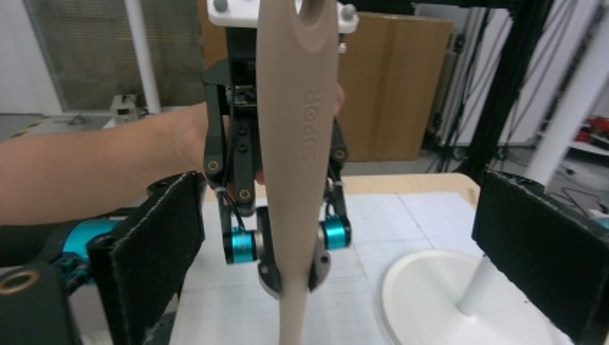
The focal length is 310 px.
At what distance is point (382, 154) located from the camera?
203.0cm

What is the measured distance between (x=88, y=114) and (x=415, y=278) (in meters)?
2.68

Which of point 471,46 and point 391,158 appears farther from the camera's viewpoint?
point 391,158

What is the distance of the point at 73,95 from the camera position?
7.414 ft

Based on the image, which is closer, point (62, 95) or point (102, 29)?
point (102, 29)

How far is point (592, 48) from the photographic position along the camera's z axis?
232 mm

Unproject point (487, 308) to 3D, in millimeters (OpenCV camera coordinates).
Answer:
(229, 170, 387)

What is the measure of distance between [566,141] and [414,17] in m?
1.66

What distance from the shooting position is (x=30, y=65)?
2153mm

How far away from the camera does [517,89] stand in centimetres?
113.3

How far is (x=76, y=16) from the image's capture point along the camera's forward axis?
200.1 cm

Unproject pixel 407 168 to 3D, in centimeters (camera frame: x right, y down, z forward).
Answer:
(65.3, -2.0, 197.9)

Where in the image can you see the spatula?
[298,164]

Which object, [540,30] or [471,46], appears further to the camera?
[471,46]

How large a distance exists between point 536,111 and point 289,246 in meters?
2.67

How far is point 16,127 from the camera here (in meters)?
2.17

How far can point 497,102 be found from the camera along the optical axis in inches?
45.98

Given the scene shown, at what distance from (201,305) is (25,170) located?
23.5cm
